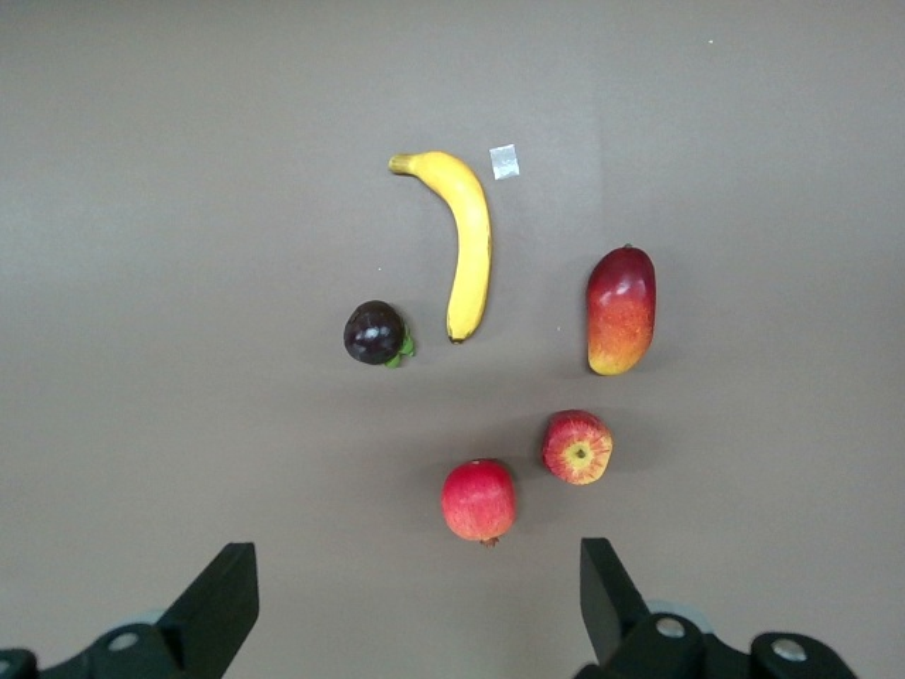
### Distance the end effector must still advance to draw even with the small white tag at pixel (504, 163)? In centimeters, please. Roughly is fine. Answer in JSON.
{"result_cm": 39}

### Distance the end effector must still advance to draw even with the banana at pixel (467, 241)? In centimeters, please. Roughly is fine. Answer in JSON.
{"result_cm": 36}

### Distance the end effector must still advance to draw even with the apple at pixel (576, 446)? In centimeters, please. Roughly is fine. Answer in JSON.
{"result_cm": 34}

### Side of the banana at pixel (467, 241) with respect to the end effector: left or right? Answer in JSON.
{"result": "right"}

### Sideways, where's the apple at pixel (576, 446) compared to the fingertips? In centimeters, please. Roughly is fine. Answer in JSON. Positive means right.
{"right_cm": 12}

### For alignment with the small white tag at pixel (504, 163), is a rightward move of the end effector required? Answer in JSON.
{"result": true}

